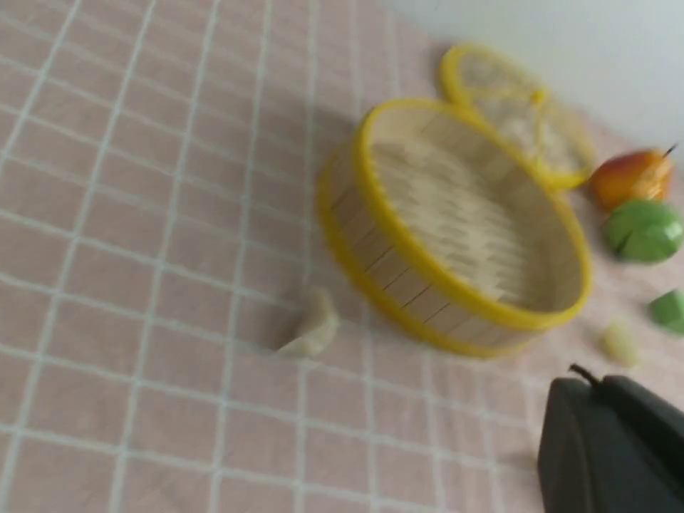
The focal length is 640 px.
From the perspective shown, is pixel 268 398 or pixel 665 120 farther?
pixel 665 120

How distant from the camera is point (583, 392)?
0.108 meters

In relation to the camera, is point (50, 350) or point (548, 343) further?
point (548, 343)

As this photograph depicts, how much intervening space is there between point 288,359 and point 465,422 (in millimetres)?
151

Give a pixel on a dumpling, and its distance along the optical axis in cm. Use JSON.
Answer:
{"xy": [313, 329], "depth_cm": 44.0}

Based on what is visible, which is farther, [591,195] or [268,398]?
[591,195]

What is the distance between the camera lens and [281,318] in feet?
1.415

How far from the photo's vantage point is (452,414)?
47.2 centimetres

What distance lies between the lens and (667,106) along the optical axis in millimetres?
887

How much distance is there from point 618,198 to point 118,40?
54.6 cm

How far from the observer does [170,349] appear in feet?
1.218

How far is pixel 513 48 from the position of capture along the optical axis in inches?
32.05

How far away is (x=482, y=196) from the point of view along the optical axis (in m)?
0.593

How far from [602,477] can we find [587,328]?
1.998 ft

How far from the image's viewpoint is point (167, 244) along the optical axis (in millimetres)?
413

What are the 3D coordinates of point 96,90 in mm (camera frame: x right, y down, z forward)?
(-172, -116, 455)

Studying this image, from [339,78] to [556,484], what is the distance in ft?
1.937

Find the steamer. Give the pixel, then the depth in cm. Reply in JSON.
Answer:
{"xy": [380, 263], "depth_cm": 44.3}

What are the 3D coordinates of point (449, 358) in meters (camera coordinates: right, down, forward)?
(0.084, 0.081, 0.505)
